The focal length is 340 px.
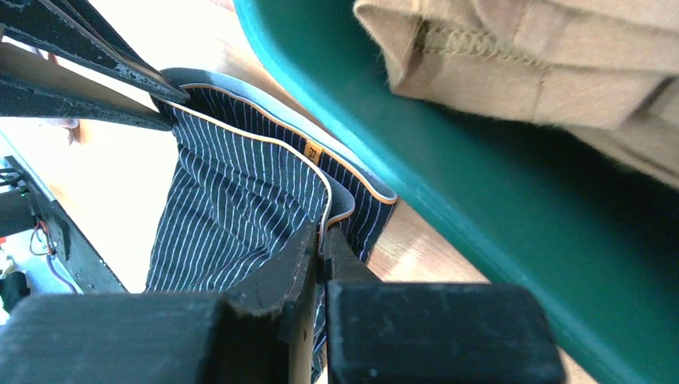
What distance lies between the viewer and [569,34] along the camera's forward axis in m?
0.053

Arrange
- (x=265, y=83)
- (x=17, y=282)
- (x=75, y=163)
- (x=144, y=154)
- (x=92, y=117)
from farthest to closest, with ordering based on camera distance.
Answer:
(x=17, y=282) → (x=75, y=163) → (x=144, y=154) → (x=265, y=83) → (x=92, y=117)

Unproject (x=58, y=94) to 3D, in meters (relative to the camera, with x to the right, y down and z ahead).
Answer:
(-0.113, -0.039, 0.138)

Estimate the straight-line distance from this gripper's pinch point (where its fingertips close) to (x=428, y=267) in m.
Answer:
0.053

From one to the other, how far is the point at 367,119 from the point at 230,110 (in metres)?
0.146

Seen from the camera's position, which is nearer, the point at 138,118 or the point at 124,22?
the point at 138,118

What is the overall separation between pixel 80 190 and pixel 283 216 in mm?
349

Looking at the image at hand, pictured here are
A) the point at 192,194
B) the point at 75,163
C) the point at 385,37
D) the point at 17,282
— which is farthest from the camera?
the point at 17,282

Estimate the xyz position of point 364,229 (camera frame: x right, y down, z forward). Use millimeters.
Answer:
(14, 19, 168)

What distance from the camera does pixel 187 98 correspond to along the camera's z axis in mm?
185

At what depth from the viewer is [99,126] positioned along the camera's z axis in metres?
0.325

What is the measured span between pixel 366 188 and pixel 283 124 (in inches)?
2.18

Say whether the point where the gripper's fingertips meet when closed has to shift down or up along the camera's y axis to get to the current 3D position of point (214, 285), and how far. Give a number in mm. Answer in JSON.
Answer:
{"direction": "down", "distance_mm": 49}

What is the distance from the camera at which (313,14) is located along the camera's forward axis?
0.076 meters

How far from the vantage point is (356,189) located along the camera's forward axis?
165 millimetres

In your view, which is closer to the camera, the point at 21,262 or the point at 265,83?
the point at 265,83

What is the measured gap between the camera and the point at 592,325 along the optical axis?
0.051m

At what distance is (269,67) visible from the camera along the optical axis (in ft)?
0.227

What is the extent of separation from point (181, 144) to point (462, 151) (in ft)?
0.620

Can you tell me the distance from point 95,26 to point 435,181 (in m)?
0.183

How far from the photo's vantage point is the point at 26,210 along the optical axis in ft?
1.656

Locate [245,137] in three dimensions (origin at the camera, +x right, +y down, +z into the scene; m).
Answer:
(-0.047, -0.028, 0.179)

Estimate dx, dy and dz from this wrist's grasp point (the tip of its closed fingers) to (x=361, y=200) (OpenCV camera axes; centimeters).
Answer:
(1.8, -1.3, 1.6)

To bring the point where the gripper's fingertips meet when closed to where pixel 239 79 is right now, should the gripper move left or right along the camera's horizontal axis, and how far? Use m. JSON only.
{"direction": "left", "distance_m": 0.046}

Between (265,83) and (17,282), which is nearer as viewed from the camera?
(265,83)

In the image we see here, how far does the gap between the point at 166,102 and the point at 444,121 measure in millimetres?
165

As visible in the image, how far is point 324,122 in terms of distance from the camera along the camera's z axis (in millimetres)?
65
